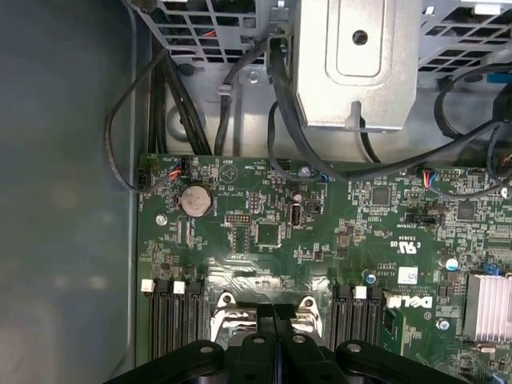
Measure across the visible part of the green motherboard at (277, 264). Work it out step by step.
Actual span ≈ 24.8 cm
Edge pixels: (139, 257), (506, 277)
Span in the image = √((506 − 139)² + (277 − 257)²) = 368 px
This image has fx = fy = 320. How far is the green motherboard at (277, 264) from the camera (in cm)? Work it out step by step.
Depth = focal length × actual span / span in the image = 320 × 24.8 / 368 = 21.6 cm
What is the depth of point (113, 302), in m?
0.191
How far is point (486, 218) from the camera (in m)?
0.213
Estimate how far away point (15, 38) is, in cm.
10.9
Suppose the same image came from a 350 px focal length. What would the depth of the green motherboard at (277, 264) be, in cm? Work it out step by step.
Depth = focal length × actual span / span in the image = 350 × 24.8 / 368 = 23.6 cm
